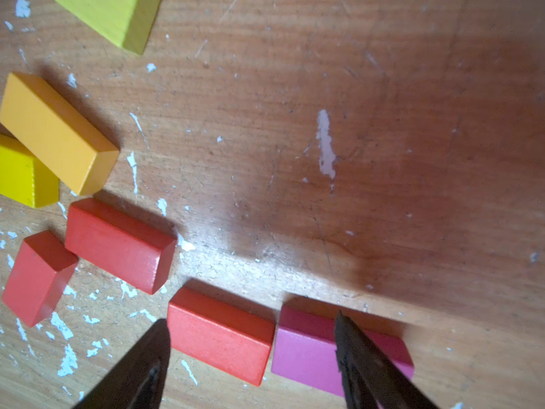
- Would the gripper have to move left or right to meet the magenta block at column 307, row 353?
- The side of the gripper that the magenta block at column 307, row 353 is on is the right.
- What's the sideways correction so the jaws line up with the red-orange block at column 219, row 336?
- Laterally, the red-orange block at column 219, row 336 lies away from the gripper tips by 1.9 centimetres left.
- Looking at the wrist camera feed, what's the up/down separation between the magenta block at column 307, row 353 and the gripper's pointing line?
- In the gripper frame, the magenta block at column 307, row 353's up/down displacement from the approach line is 2.3 centimetres down.
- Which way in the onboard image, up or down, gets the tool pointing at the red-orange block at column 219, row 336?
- For the jaws to point directly at the red-orange block at column 219, row 336, the camera frame direction is down.
